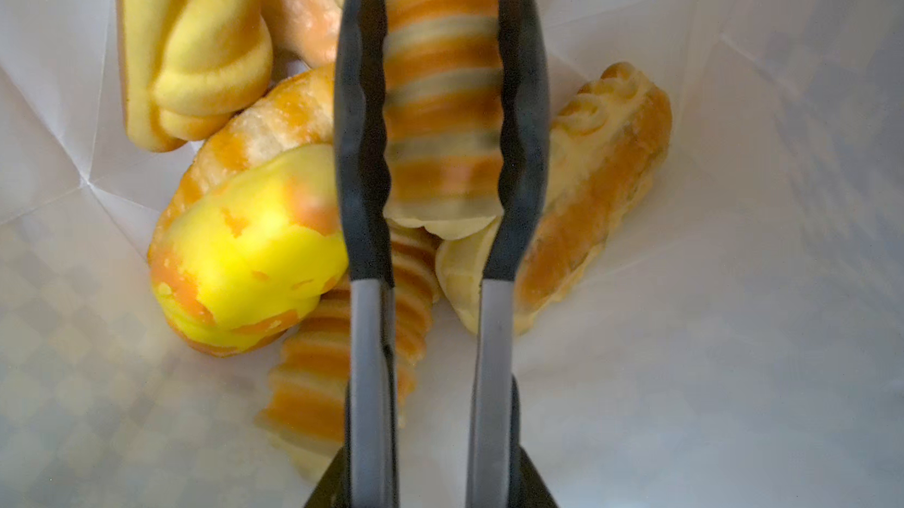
Two claims: the twisted roll at (195, 47) is to the left of the striped ridged roll at (442, 115), or the twisted roll at (195, 47) is to the right of the striped ridged roll at (442, 115), from the camera's view. Which direction appears in the false claim: left or right?
A) left
B) right
B
Reading the picture as a north-up map, is the twisted roll at (195, 47) further north than the yellow-glazed bun?
A) yes
B) no
A
Which is horizontally closer to the right edge of the image, the striped ridged roll at (442, 115) or the yellow-glazed bun?
A) the yellow-glazed bun
B) the striped ridged roll
B
From the camera's view, to which side is the gripper displaced from the yellow-glazed bun, left or right?
A) left
B) right
B
